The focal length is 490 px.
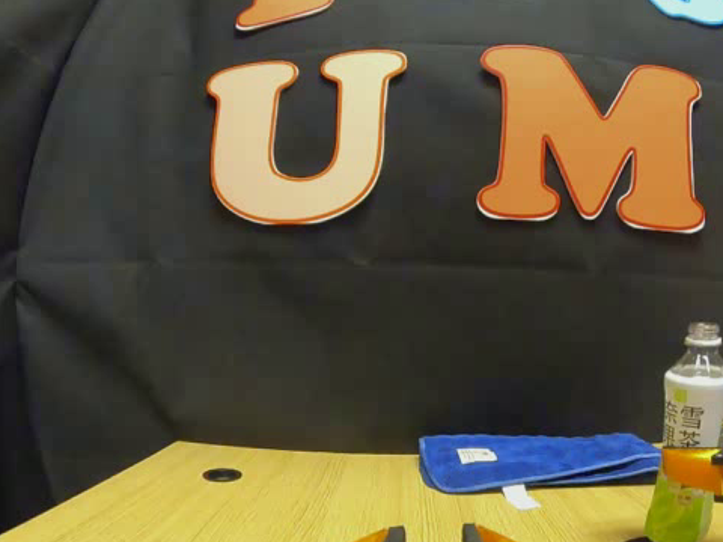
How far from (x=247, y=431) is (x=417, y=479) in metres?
0.29

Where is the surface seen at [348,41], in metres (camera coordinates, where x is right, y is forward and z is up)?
(-0.033, 0.704, 0.425)

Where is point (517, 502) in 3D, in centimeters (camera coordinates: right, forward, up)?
(18.0, 48.8, -31.0)

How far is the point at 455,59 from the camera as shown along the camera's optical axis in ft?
2.23

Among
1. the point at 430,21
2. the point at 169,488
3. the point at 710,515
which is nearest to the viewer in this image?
the point at 710,515

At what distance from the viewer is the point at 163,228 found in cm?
71.3

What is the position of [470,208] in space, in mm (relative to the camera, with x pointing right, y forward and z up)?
(153, 672, 104)

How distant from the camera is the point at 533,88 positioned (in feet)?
2.13

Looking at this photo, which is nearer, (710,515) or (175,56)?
(710,515)

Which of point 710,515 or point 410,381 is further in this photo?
point 410,381

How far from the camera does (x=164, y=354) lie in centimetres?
71.3

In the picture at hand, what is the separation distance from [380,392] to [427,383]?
0.236 ft

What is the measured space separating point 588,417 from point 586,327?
16.0cm

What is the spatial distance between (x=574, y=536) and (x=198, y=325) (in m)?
0.61

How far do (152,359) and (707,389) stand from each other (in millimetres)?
736

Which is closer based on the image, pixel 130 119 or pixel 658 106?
pixel 658 106

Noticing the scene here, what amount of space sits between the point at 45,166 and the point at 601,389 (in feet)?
3.23

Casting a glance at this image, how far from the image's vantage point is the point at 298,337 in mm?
706

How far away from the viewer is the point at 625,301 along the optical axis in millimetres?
622

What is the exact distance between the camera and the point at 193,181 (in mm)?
716

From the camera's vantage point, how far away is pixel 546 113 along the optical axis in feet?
2.12

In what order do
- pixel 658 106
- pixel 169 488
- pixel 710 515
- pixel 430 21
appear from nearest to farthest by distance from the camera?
1. pixel 710 515
2. pixel 169 488
3. pixel 658 106
4. pixel 430 21

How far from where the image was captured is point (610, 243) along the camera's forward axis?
0.63m
